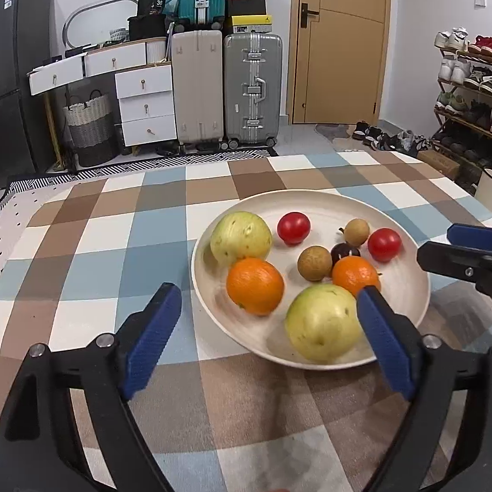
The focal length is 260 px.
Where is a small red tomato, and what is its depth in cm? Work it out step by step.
Pixel: (293, 228)
Endpoints: (282, 239), (305, 215)
Span in the image = sqrt((305 - 282)^2 + (239 - 215)^2) = 33 px
Actual span ≈ 3.0 cm
Depth = focal length * actual span / span in the image = 260 * 3.0 / 33 = 23.6 cm
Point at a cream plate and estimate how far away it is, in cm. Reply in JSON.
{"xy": [405, 287], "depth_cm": 19.7}
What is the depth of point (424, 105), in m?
1.702
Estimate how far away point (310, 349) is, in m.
0.128
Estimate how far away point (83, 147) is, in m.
1.325
